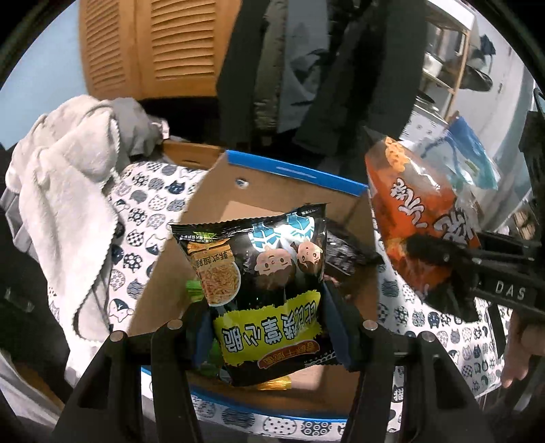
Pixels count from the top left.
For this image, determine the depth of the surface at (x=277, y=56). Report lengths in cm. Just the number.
37.6
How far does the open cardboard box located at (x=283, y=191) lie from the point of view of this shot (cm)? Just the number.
33.9
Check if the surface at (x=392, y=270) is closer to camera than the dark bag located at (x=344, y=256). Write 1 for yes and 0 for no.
0
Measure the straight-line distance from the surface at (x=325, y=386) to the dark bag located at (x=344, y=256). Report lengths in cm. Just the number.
18.1
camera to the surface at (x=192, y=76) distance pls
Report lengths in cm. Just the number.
51.0
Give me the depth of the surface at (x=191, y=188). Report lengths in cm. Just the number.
39.6
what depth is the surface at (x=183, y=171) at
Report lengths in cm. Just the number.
41.5
